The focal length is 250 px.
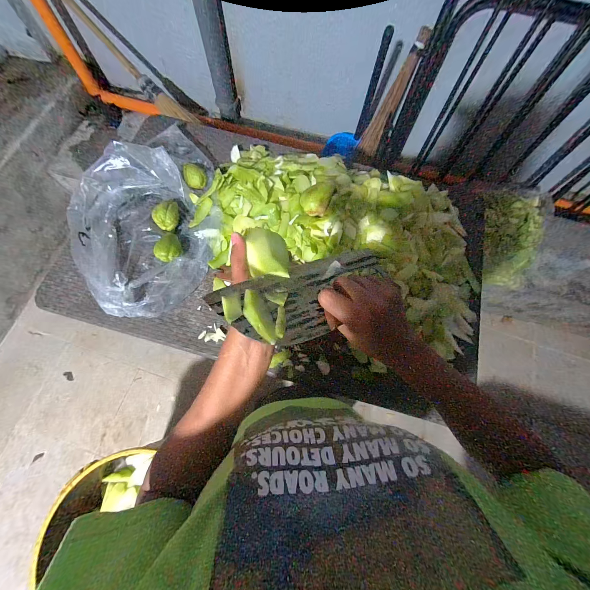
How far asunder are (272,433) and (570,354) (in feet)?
6.149

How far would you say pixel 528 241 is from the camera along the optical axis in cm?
104.9

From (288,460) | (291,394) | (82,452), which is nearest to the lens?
(288,460)

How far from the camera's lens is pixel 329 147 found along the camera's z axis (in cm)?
130.1

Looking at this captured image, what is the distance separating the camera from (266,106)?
1307 millimetres

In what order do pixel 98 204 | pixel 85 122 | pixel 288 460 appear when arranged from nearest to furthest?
1. pixel 288 460
2. pixel 98 204
3. pixel 85 122

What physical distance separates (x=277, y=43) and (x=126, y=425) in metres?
1.874

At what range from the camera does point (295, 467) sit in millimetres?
218

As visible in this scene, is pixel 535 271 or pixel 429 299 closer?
pixel 429 299

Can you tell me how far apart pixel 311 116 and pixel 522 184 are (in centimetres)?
97.5

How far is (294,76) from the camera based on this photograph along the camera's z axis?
3.868ft

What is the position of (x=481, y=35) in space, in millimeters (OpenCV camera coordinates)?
(601, -834, 817)

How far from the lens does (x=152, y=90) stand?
46.37 inches

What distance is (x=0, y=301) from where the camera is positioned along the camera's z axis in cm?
127.5

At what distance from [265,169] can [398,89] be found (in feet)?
2.362

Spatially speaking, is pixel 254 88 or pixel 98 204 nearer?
pixel 98 204

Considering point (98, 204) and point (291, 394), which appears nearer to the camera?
point (291, 394)

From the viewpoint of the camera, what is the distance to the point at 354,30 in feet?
3.228

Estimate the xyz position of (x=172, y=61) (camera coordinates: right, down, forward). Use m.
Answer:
(-0.592, -1.131, 1.233)

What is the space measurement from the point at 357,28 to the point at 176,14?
0.776 metres

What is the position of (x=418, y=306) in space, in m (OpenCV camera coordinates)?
(0.319, 0.031, 0.657)

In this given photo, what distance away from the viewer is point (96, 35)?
45.98 inches

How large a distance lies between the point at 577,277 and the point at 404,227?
3.804 feet
